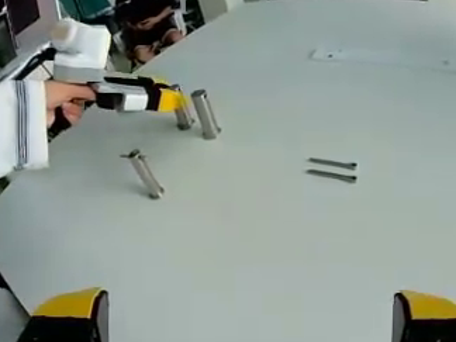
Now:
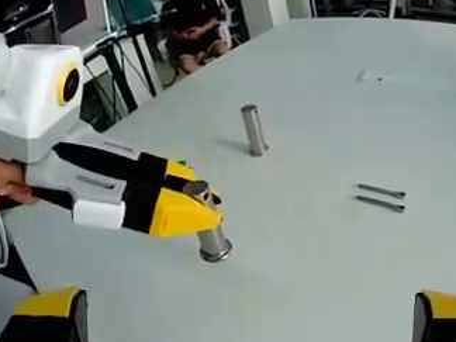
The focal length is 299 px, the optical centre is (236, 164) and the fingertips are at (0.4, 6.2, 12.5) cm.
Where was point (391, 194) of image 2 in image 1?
[342, 165]
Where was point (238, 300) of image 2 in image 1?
[200, 282]
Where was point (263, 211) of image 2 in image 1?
[218, 193]
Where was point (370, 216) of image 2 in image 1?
[323, 189]
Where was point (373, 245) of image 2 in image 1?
[327, 218]
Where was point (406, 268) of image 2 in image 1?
[361, 241]
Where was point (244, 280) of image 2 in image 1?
[204, 263]
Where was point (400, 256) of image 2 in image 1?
[355, 228]
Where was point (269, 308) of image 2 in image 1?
[230, 288]
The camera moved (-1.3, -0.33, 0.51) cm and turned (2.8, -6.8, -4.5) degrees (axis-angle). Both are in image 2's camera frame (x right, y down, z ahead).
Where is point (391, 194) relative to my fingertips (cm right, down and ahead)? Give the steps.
Same point in image 1: (342, 165)
Lens distortion: too large to triangulate
Depth ≈ 27.3 cm
Right of the camera ≈ 15.6 cm
Down from the camera ≈ 3.0 cm
From the fingertips = (right, down, depth) - fingertips = (15.6, 3.0, 27.3) - (0.4, 6.2, 12.5) = (15.2, -3.2, 14.8) cm
Between the fingers? no
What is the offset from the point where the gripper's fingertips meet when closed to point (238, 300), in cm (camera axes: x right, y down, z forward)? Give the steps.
Same point in image 1: (200, 282)
Lens distortion: too large to triangulate
Depth ≈ 22.7 cm
Right of the camera ≈ 0.2 cm
Down from the camera ≈ 11.1 cm
From the fingertips = (right, down, depth) - fingertips = (0.2, 11.1, 22.7) - (0.4, 6.2, 12.5) = (-0.2, 4.9, 10.2) cm
Between the fingers? no
